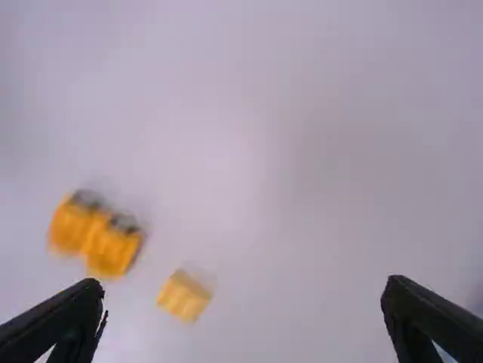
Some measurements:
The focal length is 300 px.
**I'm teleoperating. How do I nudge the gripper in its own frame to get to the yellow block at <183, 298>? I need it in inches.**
left by 2.6 inches, down by 6.9 inches, forward by 6.4 inches

